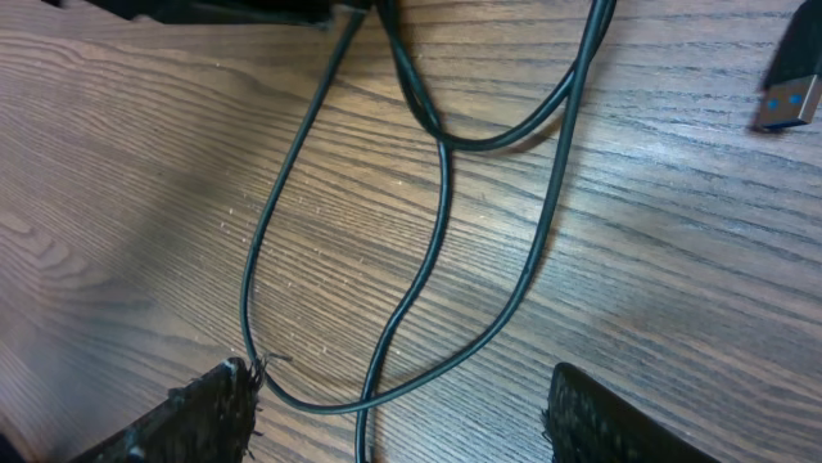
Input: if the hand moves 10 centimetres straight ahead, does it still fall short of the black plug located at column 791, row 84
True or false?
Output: false
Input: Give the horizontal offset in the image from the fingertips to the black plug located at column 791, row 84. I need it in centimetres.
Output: 11.0 centimetres to the right
